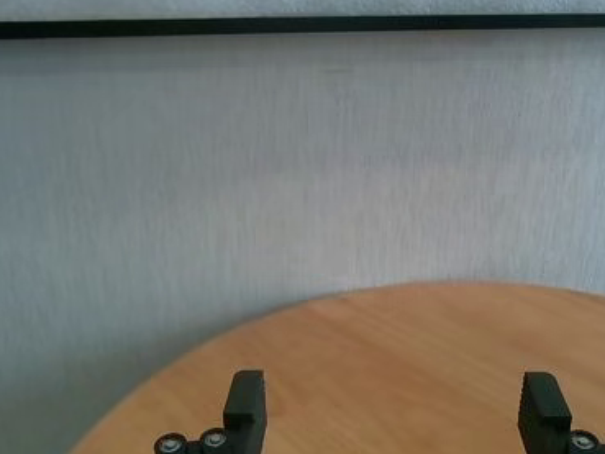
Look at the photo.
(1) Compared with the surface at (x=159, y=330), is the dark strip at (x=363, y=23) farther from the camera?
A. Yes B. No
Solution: B
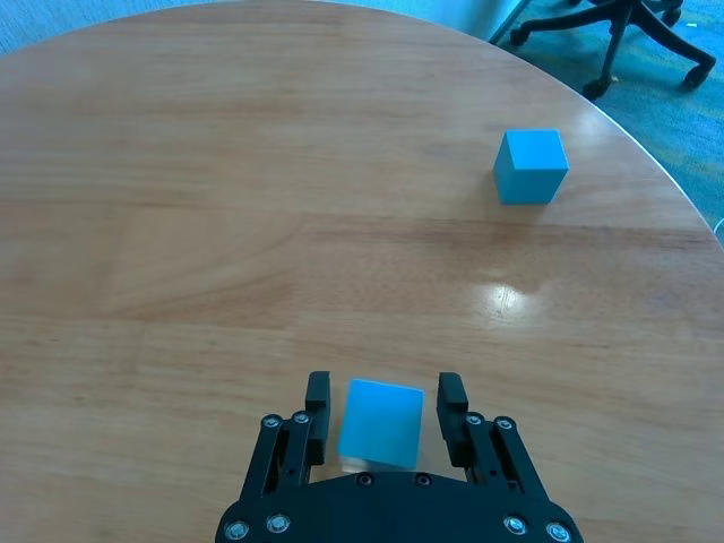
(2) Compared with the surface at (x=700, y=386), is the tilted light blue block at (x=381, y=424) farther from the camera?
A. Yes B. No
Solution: B
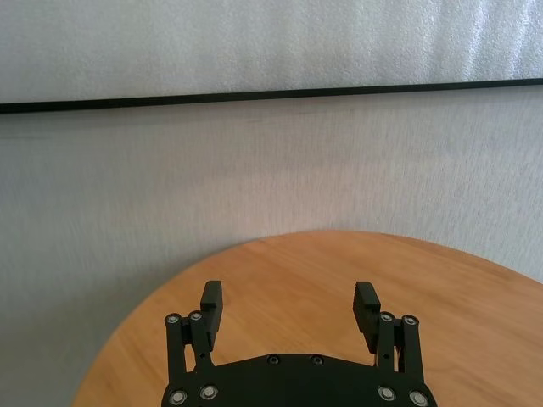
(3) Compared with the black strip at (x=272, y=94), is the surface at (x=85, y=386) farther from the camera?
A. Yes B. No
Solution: B
